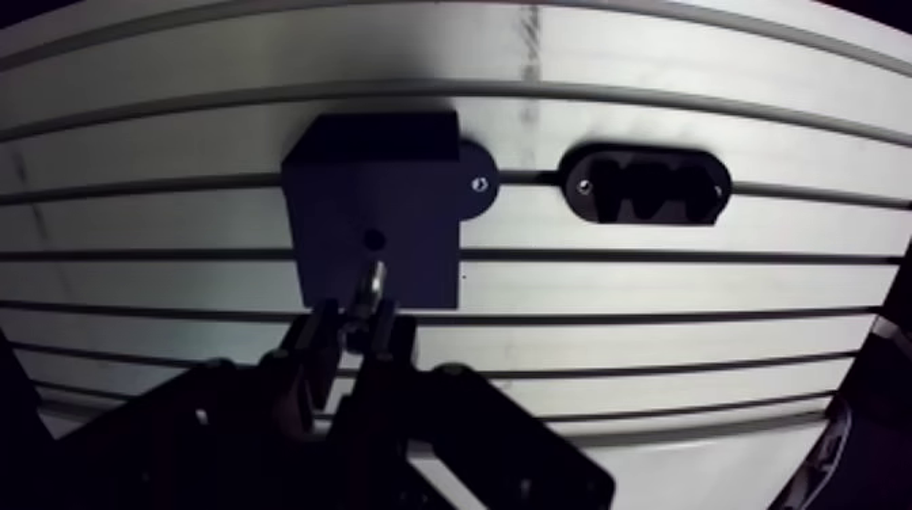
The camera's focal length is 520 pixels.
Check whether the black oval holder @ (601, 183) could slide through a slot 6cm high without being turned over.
yes
